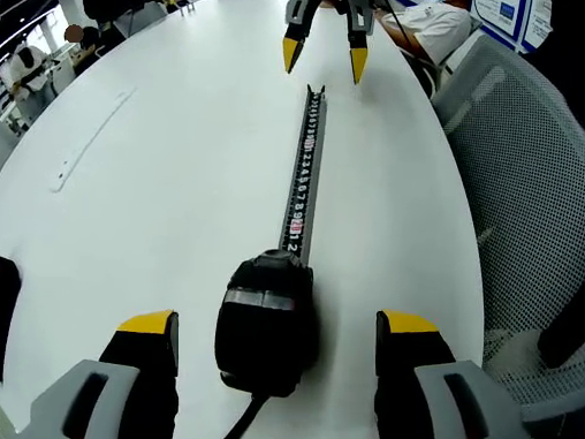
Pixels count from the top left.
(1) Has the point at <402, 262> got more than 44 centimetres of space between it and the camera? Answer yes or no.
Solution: no
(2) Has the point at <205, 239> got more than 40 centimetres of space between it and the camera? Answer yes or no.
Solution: no
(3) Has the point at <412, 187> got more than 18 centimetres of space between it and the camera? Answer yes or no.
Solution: yes
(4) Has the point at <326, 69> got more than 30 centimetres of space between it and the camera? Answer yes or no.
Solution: yes
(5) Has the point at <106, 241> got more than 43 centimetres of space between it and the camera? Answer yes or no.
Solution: no
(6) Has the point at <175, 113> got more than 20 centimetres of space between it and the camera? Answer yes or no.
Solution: yes
